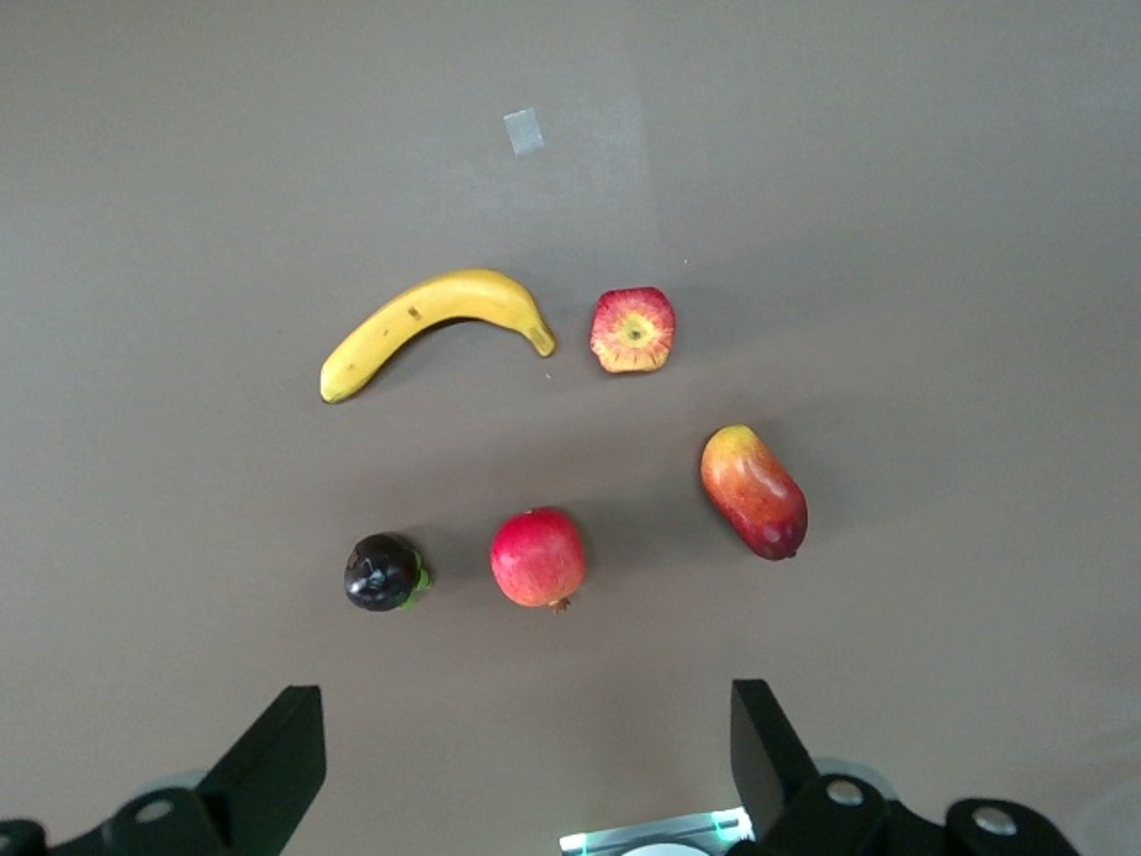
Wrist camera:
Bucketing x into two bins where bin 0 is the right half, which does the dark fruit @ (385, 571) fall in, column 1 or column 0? Column 1.
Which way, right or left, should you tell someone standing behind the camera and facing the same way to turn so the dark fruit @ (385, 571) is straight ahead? Left.
